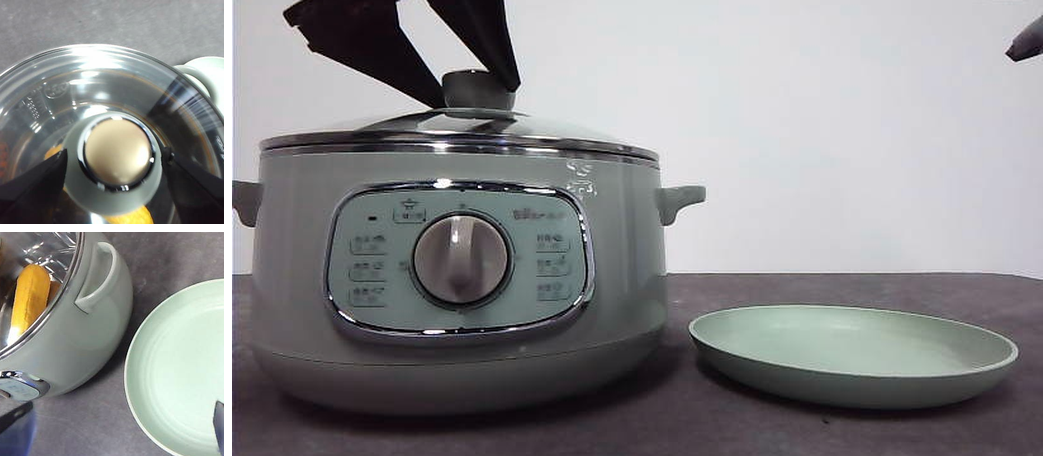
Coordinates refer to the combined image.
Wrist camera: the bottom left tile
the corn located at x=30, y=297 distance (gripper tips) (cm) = 31
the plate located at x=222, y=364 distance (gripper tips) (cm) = 22
